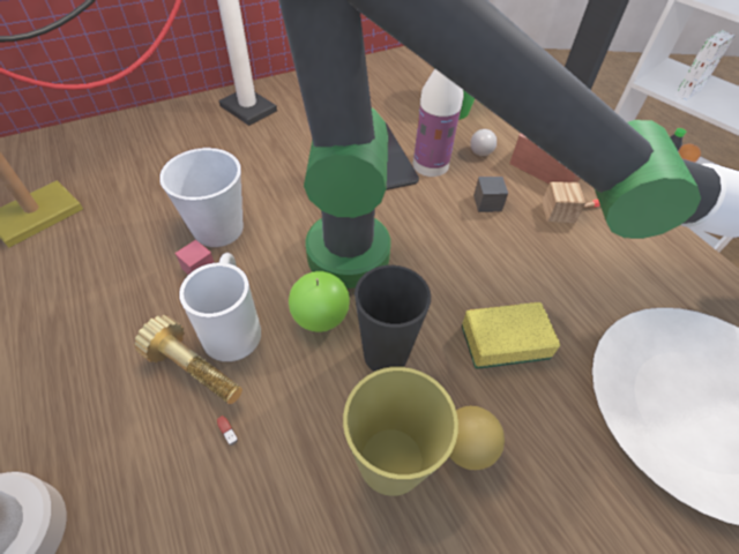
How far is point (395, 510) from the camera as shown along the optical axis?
1.421ft

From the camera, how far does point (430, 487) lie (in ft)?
1.464

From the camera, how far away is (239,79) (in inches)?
29.55

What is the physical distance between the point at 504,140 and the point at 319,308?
18.31 inches

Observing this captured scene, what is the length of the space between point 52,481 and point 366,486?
28.8 centimetres

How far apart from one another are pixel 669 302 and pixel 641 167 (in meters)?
0.230

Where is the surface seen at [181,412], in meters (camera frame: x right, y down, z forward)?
(-0.189, 0.137, 0.483)

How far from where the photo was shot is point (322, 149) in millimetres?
449

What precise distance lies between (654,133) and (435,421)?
0.347 m

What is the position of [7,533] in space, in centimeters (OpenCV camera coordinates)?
(-28.0, 19.9, 37.0)

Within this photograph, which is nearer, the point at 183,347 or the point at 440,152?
the point at 183,347

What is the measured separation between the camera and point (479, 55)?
367 mm

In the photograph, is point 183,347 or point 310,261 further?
point 310,261

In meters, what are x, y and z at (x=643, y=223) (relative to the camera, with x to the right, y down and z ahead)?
(0.268, -0.053, 0.468)

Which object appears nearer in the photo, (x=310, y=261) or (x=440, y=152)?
(x=310, y=261)

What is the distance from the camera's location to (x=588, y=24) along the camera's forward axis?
1.670 metres

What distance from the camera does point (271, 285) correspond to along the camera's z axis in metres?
0.584

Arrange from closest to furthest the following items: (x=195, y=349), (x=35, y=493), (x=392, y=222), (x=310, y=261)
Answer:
(x=35, y=493)
(x=195, y=349)
(x=310, y=261)
(x=392, y=222)

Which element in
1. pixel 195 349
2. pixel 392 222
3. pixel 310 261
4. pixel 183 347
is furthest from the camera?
pixel 392 222

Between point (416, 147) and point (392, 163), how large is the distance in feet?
0.145

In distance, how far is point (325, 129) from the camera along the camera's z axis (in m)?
0.432

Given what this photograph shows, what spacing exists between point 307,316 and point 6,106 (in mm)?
601

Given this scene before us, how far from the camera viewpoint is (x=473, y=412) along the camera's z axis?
437 mm
